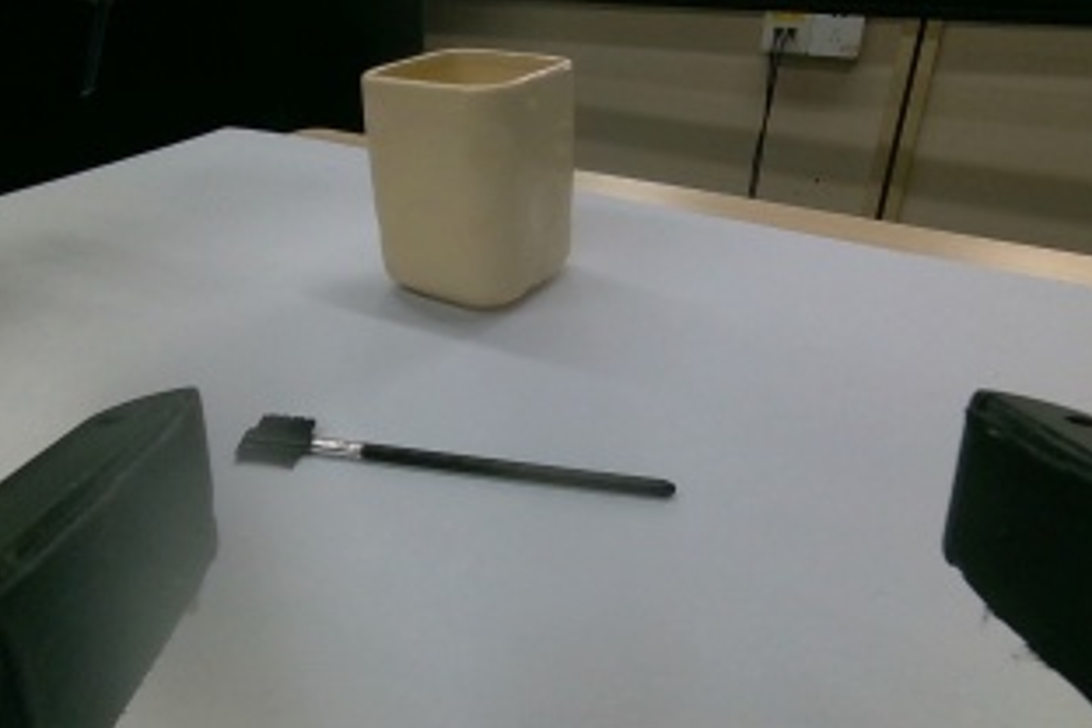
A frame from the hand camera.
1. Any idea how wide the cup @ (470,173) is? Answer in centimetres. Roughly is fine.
10
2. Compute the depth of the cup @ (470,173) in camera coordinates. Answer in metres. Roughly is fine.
0.34
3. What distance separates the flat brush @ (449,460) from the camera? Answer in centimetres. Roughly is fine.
28
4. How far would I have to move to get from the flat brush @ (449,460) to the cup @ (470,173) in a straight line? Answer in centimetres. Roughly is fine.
13
